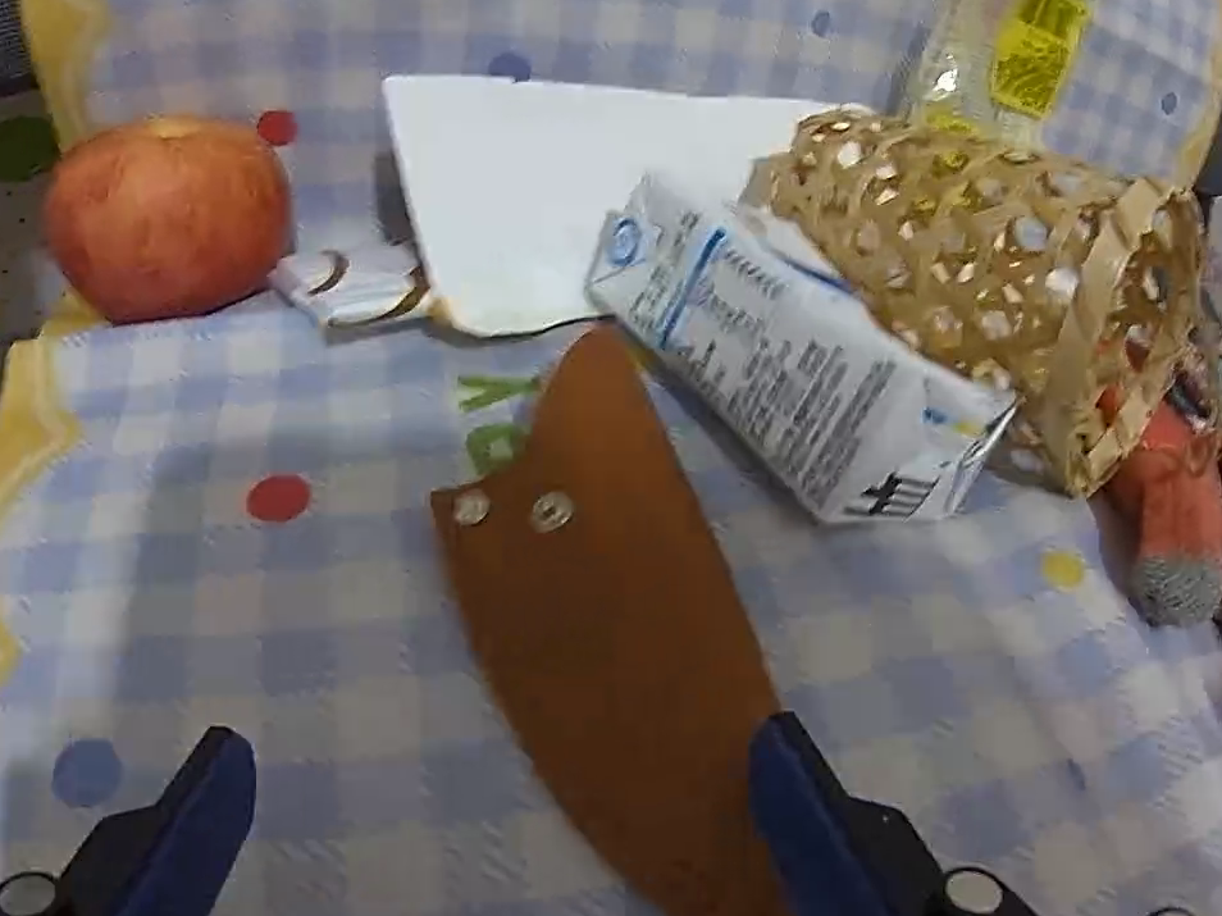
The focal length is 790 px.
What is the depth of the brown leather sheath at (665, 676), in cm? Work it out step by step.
Real size ≈ 4.9 cm
Edge pixels: (517, 743), (756, 636)
Size in the image = √((756 − 517)² + (743 − 636)²) = 262 px
Depth = focal length × real size / size in the image = 790 × 4.9 / 262 = 14.8 cm
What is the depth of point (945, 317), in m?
0.185
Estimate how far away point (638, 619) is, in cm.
15.0
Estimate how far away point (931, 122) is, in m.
0.268
